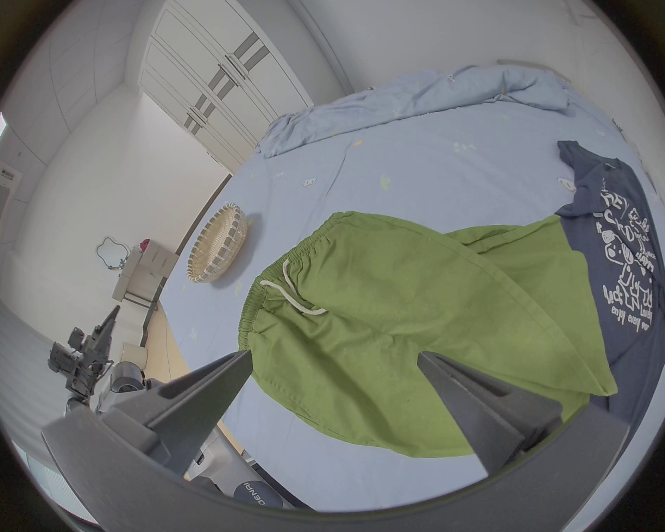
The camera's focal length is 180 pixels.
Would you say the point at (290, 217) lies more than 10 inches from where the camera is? yes
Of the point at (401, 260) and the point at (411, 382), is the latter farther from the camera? no
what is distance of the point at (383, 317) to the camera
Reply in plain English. Seen from the camera, the point at (383, 317) lies at a depth of 7.9 inches.
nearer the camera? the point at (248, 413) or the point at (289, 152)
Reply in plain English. Of the point at (289, 152) and the point at (248, 413), the one nearer the lens is the point at (248, 413).
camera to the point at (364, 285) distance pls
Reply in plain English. As far as I can tell, the point at (364, 285) is 9.1 inches from the camera.
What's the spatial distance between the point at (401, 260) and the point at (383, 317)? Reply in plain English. A straight line from the point at (401, 260) to the point at (383, 317) would be 3.1 inches long.
